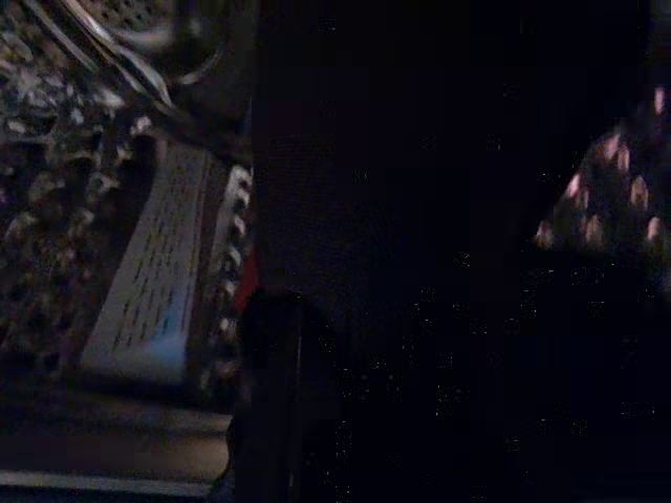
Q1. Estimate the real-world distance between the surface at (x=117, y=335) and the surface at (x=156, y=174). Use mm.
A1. 150 mm

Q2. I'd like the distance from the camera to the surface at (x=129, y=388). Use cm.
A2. 28.1 cm

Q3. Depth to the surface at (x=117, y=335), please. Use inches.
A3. 11.7 in

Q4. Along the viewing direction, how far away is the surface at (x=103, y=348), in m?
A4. 0.291 m

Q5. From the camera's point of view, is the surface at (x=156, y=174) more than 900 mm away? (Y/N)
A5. N

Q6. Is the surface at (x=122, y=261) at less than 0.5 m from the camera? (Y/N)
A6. Y

